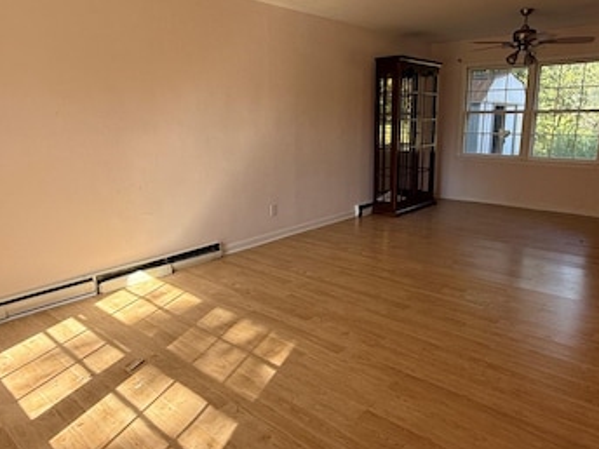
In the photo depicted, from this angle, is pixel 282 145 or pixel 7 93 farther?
pixel 282 145

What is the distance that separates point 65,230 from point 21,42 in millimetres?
1302

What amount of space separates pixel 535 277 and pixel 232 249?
284 cm

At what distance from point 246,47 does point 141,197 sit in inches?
71.5

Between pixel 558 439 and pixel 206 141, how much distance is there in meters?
3.42

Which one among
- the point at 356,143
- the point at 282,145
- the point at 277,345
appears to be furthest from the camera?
the point at 356,143

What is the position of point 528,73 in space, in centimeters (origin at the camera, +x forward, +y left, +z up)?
(613, -331, 219)

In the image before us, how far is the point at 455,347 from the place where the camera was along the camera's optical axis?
8.59 feet

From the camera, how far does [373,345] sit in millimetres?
2659

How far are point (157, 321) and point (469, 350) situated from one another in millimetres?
2020

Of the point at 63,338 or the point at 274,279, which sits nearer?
the point at 63,338

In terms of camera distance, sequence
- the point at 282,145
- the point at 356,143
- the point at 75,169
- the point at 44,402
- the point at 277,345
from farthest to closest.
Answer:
the point at 356,143, the point at 282,145, the point at 75,169, the point at 277,345, the point at 44,402

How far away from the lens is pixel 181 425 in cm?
201

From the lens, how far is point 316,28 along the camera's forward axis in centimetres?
494

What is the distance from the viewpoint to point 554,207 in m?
6.20

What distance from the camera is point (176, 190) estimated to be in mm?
3919

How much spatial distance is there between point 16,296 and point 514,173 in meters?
6.34

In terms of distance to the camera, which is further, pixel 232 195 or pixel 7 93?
pixel 232 195

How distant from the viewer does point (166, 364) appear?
2493mm

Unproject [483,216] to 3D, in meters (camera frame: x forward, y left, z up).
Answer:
(5.92, -2.53, 0.12)

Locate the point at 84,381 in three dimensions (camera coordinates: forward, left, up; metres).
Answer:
(2.33, 1.12, -0.82)

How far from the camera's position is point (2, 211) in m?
2.92

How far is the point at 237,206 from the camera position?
4.50 m
